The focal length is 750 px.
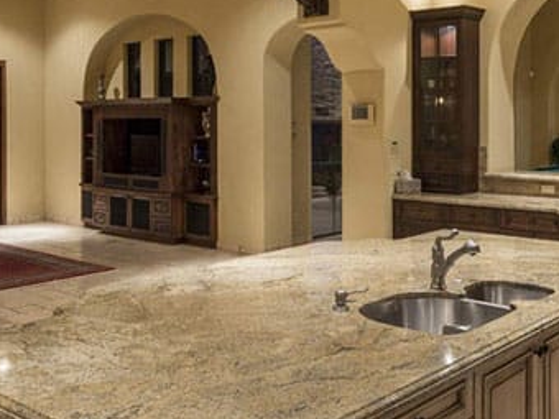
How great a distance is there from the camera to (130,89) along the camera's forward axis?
35.0ft

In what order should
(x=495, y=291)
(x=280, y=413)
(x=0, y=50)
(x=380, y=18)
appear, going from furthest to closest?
(x=0, y=50) > (x=380, y=18) > (x=495, y=291) > (x=280, y=413)

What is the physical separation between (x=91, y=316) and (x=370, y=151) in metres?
4.47

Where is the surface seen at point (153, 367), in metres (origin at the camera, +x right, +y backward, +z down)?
(-0.30, -1.92, 0.38)

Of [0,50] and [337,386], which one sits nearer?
[337,386]

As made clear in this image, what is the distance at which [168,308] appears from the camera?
2.49 m

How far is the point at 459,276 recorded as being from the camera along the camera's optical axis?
2845 millimetres

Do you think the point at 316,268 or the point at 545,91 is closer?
the point at 316,268

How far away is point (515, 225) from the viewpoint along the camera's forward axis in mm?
5431

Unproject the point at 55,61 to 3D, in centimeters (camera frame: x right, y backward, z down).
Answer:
(-310, -1105, -210)

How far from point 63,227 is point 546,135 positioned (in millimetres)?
7234

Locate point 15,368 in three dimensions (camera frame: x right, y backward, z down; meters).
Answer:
(-0.63, -1.95, 0.38)

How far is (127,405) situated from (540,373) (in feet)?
4.05

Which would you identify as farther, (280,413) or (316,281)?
(316,281)

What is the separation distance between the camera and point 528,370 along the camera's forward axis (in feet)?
7.12

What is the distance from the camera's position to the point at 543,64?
1089 cm

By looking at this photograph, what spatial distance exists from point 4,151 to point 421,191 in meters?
6.72

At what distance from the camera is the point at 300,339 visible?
6.93ft

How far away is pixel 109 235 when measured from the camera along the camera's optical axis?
10.1 meters

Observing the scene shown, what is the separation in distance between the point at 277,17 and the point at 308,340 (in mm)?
6353

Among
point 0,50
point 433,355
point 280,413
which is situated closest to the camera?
point 280,413

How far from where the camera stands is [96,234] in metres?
10.3

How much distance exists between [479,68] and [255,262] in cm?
388
